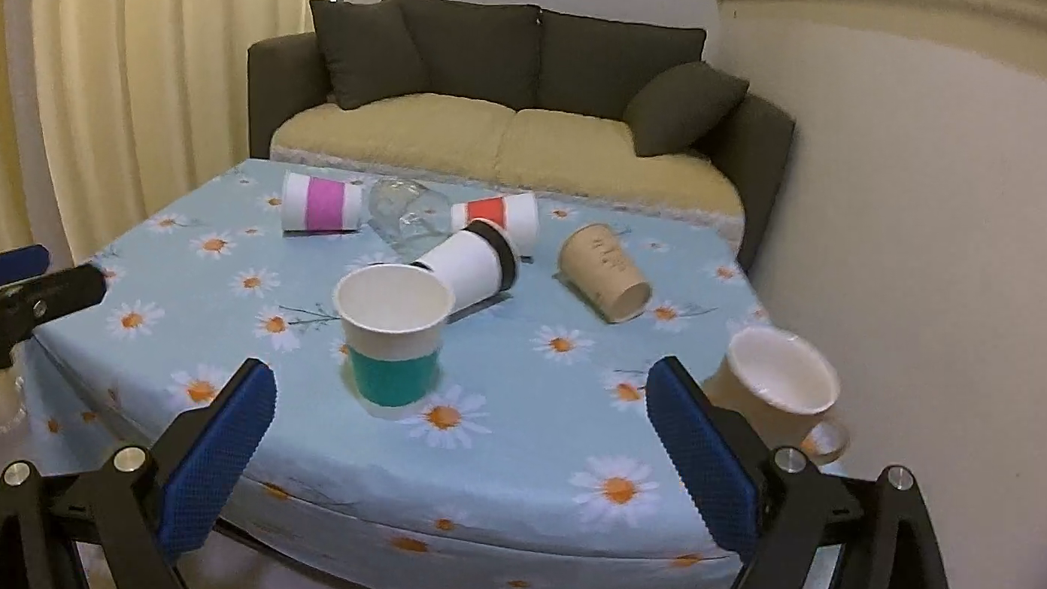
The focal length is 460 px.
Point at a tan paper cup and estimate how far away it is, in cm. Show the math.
Location: (594, 262)
Endpoints: (574, 233), (632, 317)
Span in the image = √((632 - 574)² + (317 - 233)²) = 102 px
Physical span ≈ 10.2 cm
Distance = focal length × physical span / span in the image = 460 × 10.2 / 102 = 46.0 cm
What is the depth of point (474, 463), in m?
0.276
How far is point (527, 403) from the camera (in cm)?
32.7
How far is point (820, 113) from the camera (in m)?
0.708
